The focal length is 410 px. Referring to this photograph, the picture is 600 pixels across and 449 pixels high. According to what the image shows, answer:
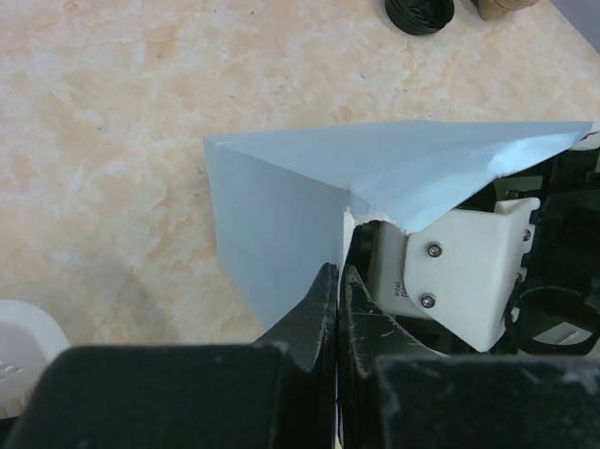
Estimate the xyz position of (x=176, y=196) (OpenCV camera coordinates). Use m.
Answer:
(-0.114, -0.027, 0.393)

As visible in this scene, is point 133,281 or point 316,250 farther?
point 133,281

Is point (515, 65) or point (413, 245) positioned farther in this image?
point (515, 65)

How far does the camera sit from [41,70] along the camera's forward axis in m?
0.404

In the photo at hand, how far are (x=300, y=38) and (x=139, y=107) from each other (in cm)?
19.9

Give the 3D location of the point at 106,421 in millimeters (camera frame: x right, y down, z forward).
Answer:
(-14, 15, 31)

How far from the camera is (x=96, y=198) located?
379mm

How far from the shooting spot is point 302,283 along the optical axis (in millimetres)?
184

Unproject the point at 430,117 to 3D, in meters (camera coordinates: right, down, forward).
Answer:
(0.159, -0.130, 0.480)

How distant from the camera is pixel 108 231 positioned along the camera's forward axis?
0.373m

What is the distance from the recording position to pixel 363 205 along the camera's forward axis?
0.127 metres

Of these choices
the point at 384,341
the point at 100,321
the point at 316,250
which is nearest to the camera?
the point at 384,341

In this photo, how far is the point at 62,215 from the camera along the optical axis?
1.211ft

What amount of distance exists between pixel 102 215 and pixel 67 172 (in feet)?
0.165

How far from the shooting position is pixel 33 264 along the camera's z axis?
354 mm

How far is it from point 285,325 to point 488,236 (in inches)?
3.12

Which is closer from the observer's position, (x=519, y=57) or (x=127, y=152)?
(x=127, y=152)

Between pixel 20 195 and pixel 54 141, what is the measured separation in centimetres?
5.7

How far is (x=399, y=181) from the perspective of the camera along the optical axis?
12.8 cm

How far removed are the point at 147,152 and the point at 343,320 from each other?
352 millimetres

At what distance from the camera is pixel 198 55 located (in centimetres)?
44.2

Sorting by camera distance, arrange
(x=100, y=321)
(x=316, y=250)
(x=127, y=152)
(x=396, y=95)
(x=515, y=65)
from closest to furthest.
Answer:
(x=316, y=250) < (x=100, y=321) < (x=127, y=152) < (x=396, y=95) < (x=515, y=65)

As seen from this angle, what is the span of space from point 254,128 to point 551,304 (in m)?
0.333
